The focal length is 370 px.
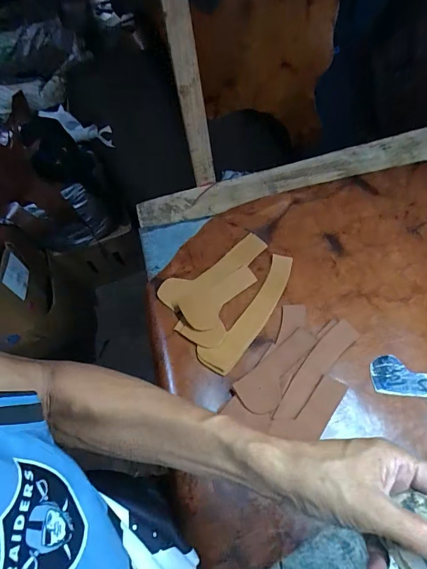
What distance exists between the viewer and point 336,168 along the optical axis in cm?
71.3

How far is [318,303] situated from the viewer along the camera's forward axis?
557mm

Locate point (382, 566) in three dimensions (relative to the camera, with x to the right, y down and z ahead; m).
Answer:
(0.114, 0.191, 0.253)

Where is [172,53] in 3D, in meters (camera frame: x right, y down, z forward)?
(-0.065, -0.367, 0.594)

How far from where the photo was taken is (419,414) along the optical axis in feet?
1.527

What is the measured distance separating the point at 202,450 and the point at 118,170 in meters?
1.383

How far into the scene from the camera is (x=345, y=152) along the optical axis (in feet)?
2.401

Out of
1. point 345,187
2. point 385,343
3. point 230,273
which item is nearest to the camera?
point 385,343

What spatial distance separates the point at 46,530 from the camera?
22.0 cm

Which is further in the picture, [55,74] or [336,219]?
[55,74]

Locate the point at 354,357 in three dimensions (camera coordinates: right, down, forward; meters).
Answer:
(0.191, 0.099, 0.506)

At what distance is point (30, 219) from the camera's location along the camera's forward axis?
1.334 meters

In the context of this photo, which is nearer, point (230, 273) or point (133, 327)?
point (230, 273)

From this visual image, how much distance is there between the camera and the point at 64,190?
1.360m

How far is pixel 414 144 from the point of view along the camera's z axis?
72.0 cm

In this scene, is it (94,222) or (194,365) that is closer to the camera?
(194,365)

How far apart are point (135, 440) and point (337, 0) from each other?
3.978 feet

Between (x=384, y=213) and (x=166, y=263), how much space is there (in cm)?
38.1

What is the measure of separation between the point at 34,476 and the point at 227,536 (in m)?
0.278

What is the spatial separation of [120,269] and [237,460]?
4.915 ft

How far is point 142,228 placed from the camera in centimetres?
66.1

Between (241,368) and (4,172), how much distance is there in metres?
1.298

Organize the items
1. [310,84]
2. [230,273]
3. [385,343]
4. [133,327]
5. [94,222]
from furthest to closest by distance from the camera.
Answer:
[133,327] > [94,222] > [310,84] > [230,273] > [385,343]
